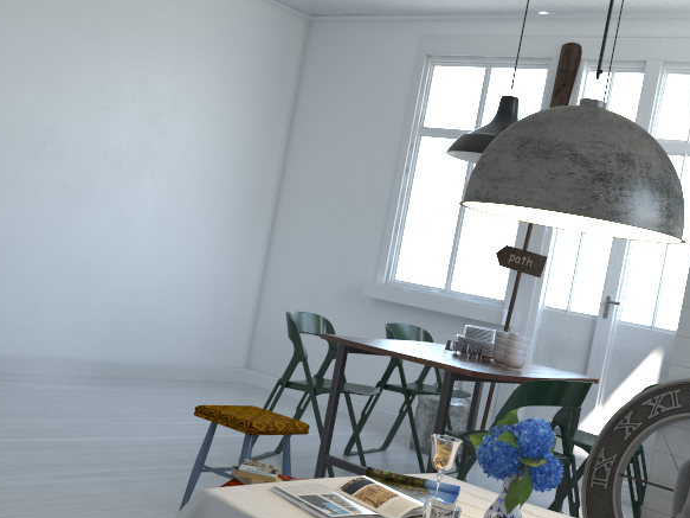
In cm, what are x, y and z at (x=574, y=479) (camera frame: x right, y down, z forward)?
(123, 118, 556)

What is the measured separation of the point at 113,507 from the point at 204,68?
533 cm

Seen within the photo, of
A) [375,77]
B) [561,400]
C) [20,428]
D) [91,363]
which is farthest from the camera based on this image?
[375,77]

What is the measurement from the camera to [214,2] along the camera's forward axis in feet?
31.2

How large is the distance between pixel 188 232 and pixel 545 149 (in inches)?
288

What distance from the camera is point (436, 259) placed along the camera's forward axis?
30.2ft

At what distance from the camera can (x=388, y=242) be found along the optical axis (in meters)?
9.47

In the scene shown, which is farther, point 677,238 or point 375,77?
point 375,77

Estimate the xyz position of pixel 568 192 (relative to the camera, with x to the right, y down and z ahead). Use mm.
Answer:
(537, -159, 2512)

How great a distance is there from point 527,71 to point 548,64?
0.70ft

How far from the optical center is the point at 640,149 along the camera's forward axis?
8.46 feet

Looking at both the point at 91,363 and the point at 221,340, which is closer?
the point at 91,363

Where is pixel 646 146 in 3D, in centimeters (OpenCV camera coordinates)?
(75, -28, 260)

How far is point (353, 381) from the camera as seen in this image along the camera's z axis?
9.56 metres

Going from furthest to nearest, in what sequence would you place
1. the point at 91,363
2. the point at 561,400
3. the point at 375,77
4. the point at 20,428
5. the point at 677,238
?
the point at 375,77 → the point at 91,363 → the point at 20,428 → the point at 561,400 → the point at 677,238

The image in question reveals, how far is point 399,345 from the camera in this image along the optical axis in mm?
6496

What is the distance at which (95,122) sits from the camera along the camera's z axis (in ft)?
28.6

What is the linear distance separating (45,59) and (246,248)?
278 cm

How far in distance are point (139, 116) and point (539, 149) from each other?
6.91m

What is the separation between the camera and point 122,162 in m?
8.99

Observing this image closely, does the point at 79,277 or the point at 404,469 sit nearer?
the point at 404,469

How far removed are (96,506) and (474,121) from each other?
5.28 metres

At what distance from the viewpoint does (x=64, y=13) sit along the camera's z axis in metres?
8.37
